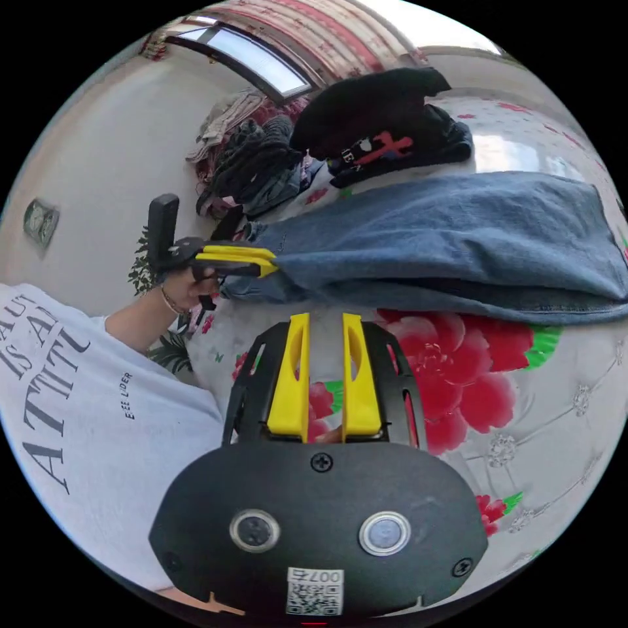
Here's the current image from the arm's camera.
Tell me the distance from the viewpoint to point <193, 227>. (in cm) Round it.
149 cm, roughly.

How far would I have to move to get from point <193, 227> to point <201, 173> in a straight line (cm)? Round it.
They're about 58 cm apart.

Which is the more faraway one, point <249, 180> or point <201, 173>?
Probably point <201, 173>.

Compute the depth of point <318, 181> in camera coordinates. (in cm) Round it.
75 cm.

